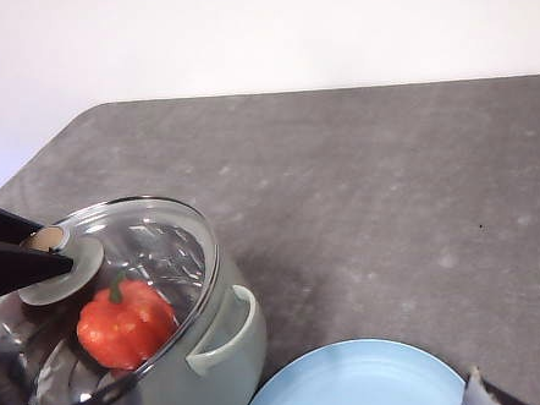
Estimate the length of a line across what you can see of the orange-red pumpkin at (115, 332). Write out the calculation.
Real span ≈ 7.6 cm
Endpoints: (92, 356), (157, 291)
Span in pixels = √((157 − 92)² + (356 − 291)²) = 92 px
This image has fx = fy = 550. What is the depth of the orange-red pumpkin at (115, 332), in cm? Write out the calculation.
Depth = focal length × real span ÷ span in pixels = 550 × 7.6 ÷ 92 = 45.4 cm
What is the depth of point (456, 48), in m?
0.722
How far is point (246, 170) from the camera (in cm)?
75.1
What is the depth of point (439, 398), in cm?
43.5
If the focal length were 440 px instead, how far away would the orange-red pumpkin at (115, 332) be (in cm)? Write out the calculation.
Depth = focal length × real span ÷ span in pixels = 440 × 7.6 ÷ 92 = 36.3 cm
